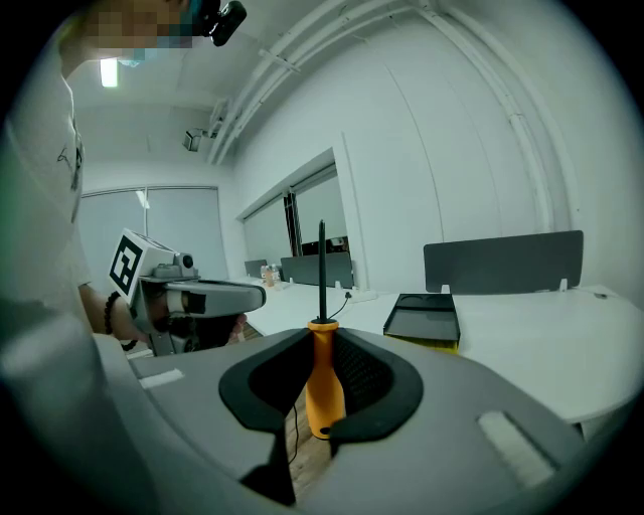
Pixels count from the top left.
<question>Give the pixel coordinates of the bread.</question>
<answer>No bread in view, so I can't say.</answer>
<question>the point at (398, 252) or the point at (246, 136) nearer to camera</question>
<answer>the point at (398, 252)</answer>
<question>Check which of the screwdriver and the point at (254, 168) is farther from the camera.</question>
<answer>the point at (254, 168)</answer>
